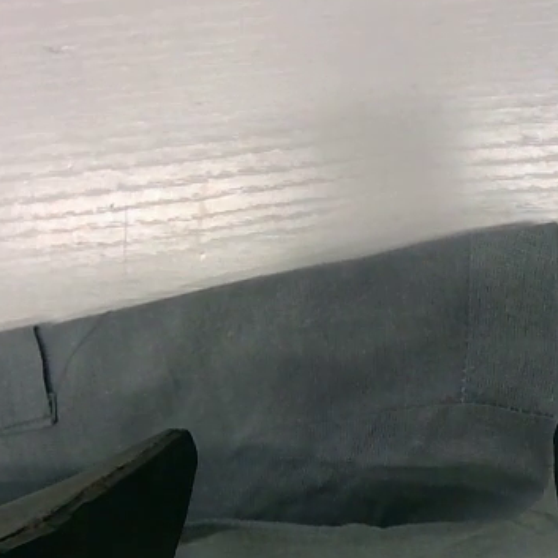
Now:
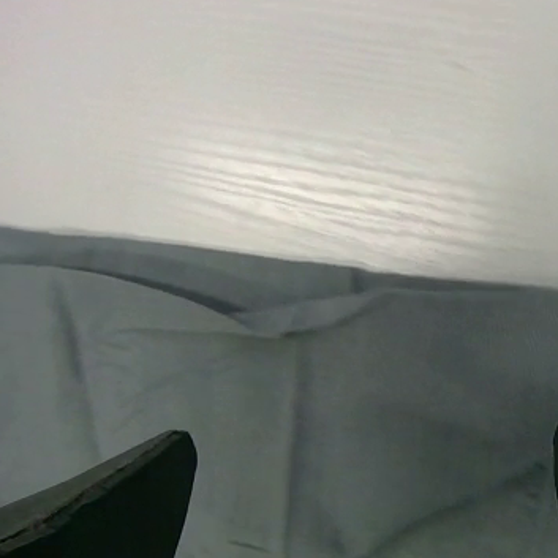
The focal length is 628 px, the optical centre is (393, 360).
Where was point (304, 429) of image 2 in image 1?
hidden
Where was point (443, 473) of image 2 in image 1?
[220, 518]
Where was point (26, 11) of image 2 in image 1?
out of view
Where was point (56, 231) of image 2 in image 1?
out of view
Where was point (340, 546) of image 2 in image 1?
out of view
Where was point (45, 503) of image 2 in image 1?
on the gripper
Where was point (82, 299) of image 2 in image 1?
out of view
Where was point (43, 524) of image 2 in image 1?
on the gripper
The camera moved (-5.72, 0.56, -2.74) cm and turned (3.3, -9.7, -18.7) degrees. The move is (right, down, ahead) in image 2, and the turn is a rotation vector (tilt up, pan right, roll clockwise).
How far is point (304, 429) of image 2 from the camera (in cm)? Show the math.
Same point in image 1: hidden, so can't triangulate
Estimated depth ≈ 25.0 cm
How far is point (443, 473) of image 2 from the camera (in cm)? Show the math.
Same point in image 1: (220, 518)
Lens distortion: small
Corrected for the turn = (220, 518) rotated by (-3.3, 9.7, 18.7) degrees = (281, 504)
Shift in x = 281 - 443 = -162 px
Pixels from centre = 281 - 393 = -112 px
Depth = (focal length * move right - pixels from centre * move ahead) / shift = (628 * (-5.72) - (-112) * (-2.74)) / (-162) = (-3592.16 - 306.88) / (-162) = -3899.04 / (-162) = 24.1 cm
